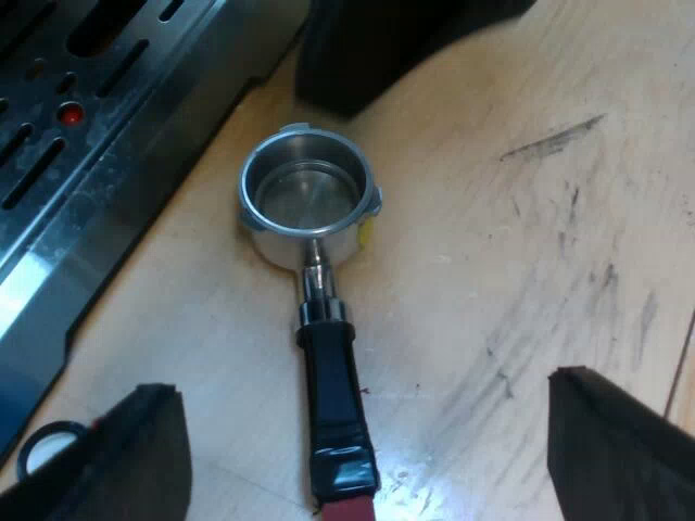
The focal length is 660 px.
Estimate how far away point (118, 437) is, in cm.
9.3
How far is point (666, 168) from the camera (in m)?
0.351
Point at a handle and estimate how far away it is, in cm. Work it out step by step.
Pixel: (343, 471)
Edges: (318, 323), (347, 497)
Apparent size = sqrt((347 - 318)^2 + (497 - 323)^2) = 176 px
Physical size: about 7.0 cm
Depth = focal length * physical size / apparent size = 660 * 7.0 / 176 = 26.2 cm
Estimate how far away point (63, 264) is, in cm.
25.0
